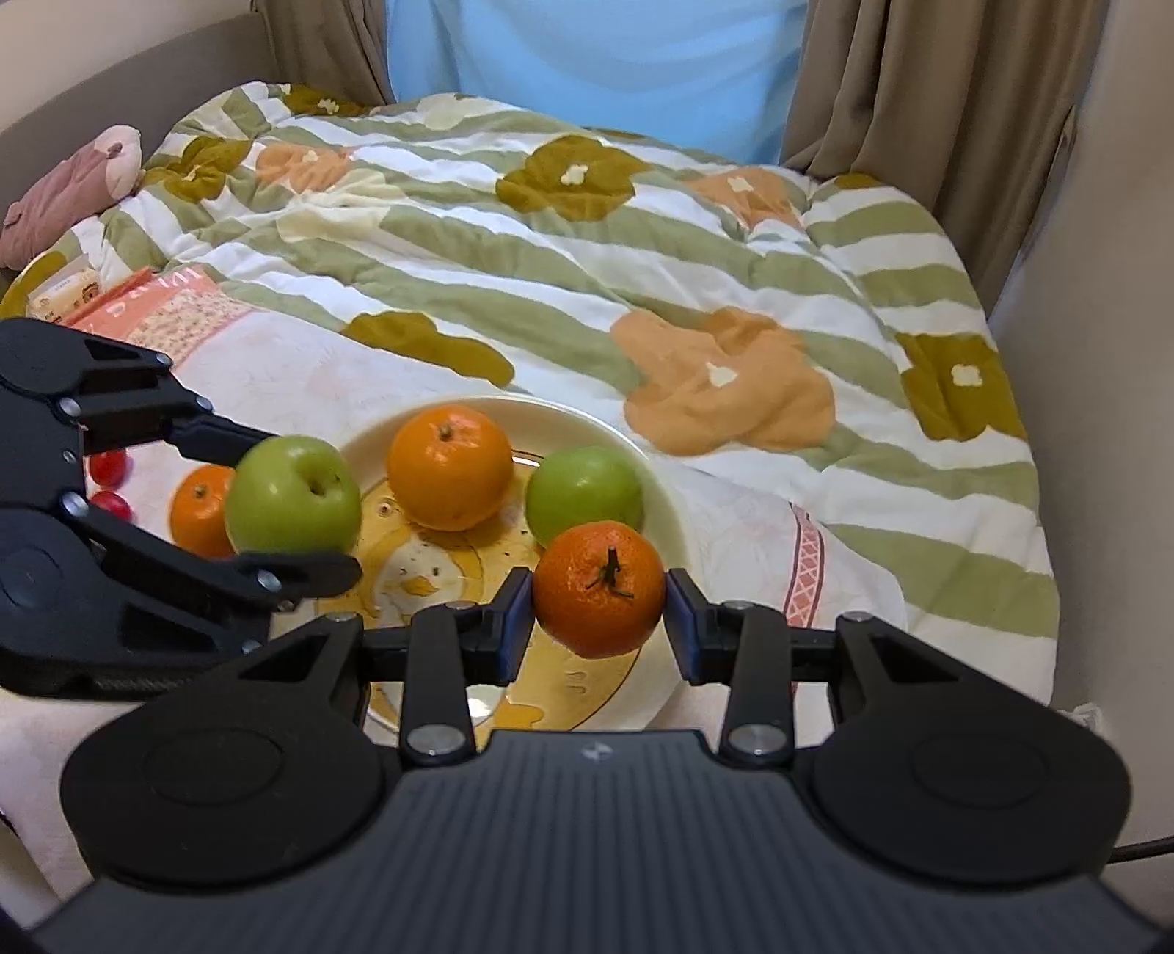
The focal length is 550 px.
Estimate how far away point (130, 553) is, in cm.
9.8
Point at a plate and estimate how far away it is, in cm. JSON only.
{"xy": [413, 568], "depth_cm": 25.0}
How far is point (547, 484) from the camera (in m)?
0.24
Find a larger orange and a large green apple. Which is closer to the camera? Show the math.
Larger orange: at (450, 461), depth ≈ 23.7 cm
Large green apple: at (291, 498), depth ≈ 16.1 cm
Compare the depths: 16.1 < 23.7
Answer: large green apple
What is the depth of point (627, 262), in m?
0.71
